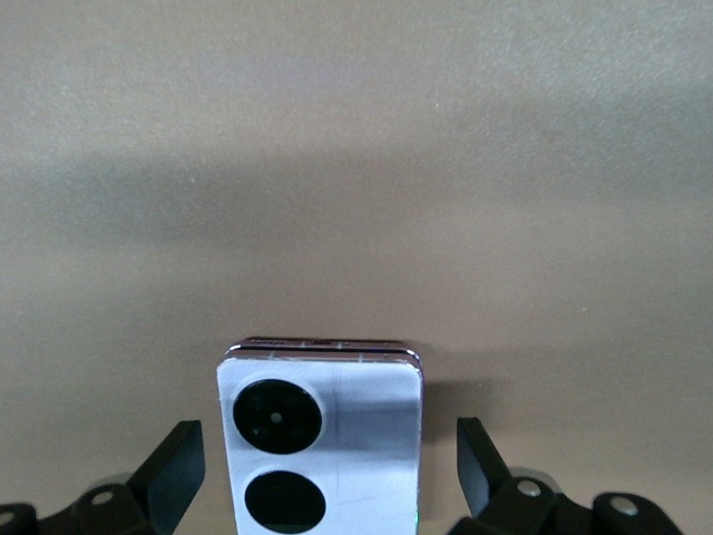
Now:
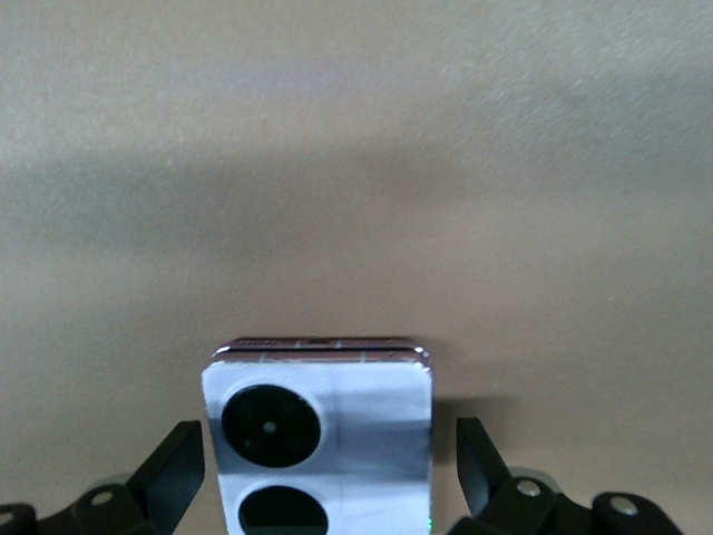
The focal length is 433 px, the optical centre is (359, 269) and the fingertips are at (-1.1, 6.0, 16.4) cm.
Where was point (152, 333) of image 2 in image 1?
[171, 331]
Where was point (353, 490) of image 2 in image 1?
[349, 477]
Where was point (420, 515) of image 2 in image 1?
[409, 501]
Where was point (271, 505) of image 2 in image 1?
[274, 488]
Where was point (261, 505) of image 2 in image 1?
[265, 488]
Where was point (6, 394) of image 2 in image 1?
[37, 382]
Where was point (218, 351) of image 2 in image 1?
[231, 349]
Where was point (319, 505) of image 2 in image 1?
[317, 489]
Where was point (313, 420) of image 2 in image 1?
[315, 412]
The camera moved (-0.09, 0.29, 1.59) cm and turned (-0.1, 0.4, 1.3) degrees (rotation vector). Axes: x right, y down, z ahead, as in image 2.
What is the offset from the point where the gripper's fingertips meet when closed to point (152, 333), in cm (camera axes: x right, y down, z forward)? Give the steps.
Match in image 1: (171, 331)
Lens distortion: small
Without the rotation = (171, 331) rotated by (0.1, -0.4, -1.3) degrees = (169, 335)
Disparity in x = 169 − 152 = 17 px
Pixels from centre = 169 − 359 = -190 px
Depth = (focal length × move right − pixels from centre × move ahead) ÷ disparity = (433 × (-0.09) − (-190) × 1.59) ÷ 17 = (-38.97 − (-302.1)) ÷ 17 = 263.13 ÷ 17 = 15.5 cm
Right of the camera = (x − centre x) × depth ÷ focal length = (152 − 359) × 15.5 ÷ 433 = -7.4 cm
Down from the camera = (y − centre y) × depth ÷ focal length = (333 − 269) × 15.5 ÷ 433 = 2.3 cm
Offset = (right, down, depth) − fingertips = (-7.4, 2.3, 15.5) − (-1.1, 6.0, 16.4) = (-6.3, -3.7, -0.9) cm
Between the fingers? no
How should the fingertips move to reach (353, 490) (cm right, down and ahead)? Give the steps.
Match in image 1: (349, 477)
Lens distortion: small
Without the rotation = (349, 477) rotated by (0.1, -0.4, -1.3) degrees = (351, 476)
Disparity in y = 476 − 490 = -14 px
Pixels from centre = 476 − 269 = 207 px
Depth = (focal length × move down − pixels from centre × move ahead) ÷ disparity = (433 × 0.29 − 207 × 1.59) ÷ (-14) = (125.57 − 329.13) ÷ (-14) = -203.56 ÷ (-14) = 14.5 cm
Right of the camera = (x − centre x) × depth ÷ focal length = (353 − 359) × 14.5 ÷ 433 = -0.2 cm
Down from the camera = (y − centre y) × depth ÷ focal length = (490 − 269) × 14.5 ÷ 433 = 7.4 cm
Offset = (right, down, depth) − fingertips = (-0.2, 7.4, 14.5) − (-1.1, 6.0, 16.4) = (0.9, 1.4, -1.9) cm
Between the fingers? maybe
